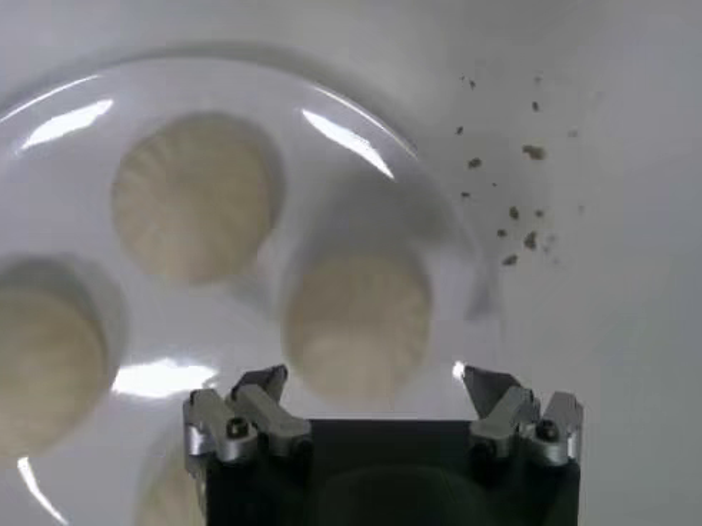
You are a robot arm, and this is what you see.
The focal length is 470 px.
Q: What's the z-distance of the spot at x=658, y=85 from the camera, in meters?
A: 0.313 m.
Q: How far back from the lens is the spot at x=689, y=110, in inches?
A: 12.5 in.
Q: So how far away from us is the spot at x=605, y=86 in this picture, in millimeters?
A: 308 mm.
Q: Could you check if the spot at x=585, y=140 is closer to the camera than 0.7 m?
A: Yes.
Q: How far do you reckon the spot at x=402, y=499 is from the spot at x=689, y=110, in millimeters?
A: 336 mm.
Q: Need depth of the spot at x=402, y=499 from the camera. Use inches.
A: 5.0 in.
